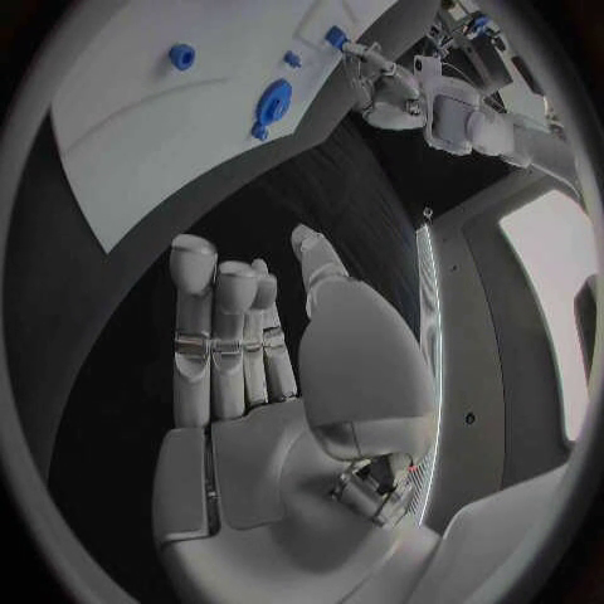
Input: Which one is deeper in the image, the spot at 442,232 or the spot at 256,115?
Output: It would be the spot at 442,232.
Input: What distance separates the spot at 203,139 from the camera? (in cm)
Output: About 13 centimetres from the camera.
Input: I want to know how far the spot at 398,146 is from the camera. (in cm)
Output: I'd estimate 192 centimetres.
